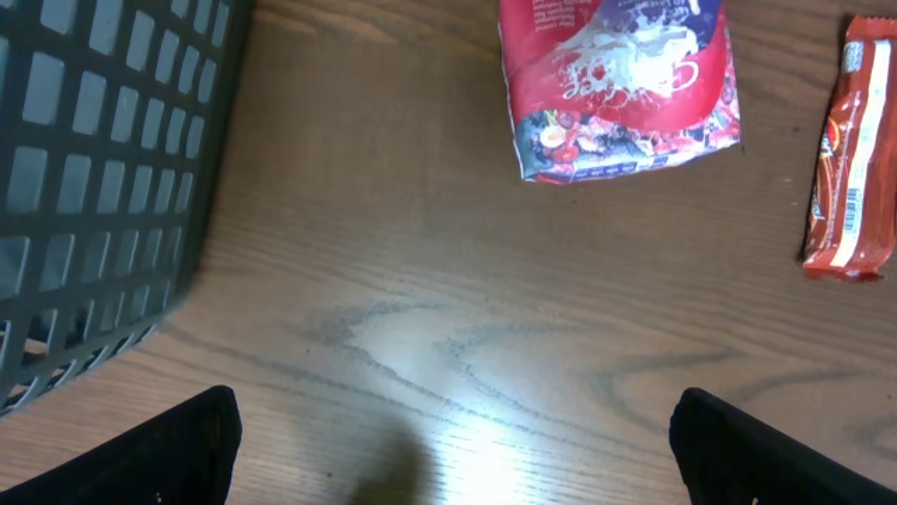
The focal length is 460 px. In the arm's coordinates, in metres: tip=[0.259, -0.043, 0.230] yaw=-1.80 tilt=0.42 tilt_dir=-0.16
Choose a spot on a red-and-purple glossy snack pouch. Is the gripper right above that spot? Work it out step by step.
Red-and-purple glossy snack pouch: at (621, 70)
Where the gripper would land: (460, 287)
Offset right in the picture: about 0.092 m
Offset up in the picture: about 0.134 m
Picture right, in the arm's axes = (cos(yaw), sin(yaw)) = (cos(-1.80), sin(-1.80)) = (-0.227, -0.974)
Picture up, in the arm's axes = (-sin(yaw), cos(yaw)) = (0.974, -0.227)
Move = offset right * picture right + offset up * picture up = 0.092 * (-0.227, -0.974) + 0.134 * (0.974, -0.227) = (0.110, -0.120) m
Target = tip + move = (0.259, -0.043) + (0.110, -0.120) = (0.369, -0.163) m
Distance to move = sqrt(0.110^2 + (-0.120)^2) = 0.163 m
Lined up (within 0.02 m)? 0.163 >= 0.02, so no
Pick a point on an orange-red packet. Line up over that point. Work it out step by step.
Orange-red packet: at (855, 194)
Where the gripper would land: (460, 287)
Offset right in the picture: about 0.272 m
Offset up in the picture: about 0.070 m
Picture right, in the arm's axes = (cos(yaw), sin(yaw)) = (cos(-1.80), sin(-1.80)) = (-0.227, -0.974)
Picture up, in the arm's axes = (-sin(yaw), cos(yaw)) = (0.974, -0.227)
Move = offset right * picture right + offset up * picture up = 0.272 * (-0.227, -0.974) + 0.070 * (0.974, -0.227) = (0.006, -0.281) m
Target = tip + move = (0.259, -0.043) + (0.006, -0.281) = (0.265, -0.324) m
Distance to move = sqrt(0.006^2 + (-0.281)^2) = 0.281 m
Lined up to begin with (within 0.02 m)? 0.281 >= 0.02, so no
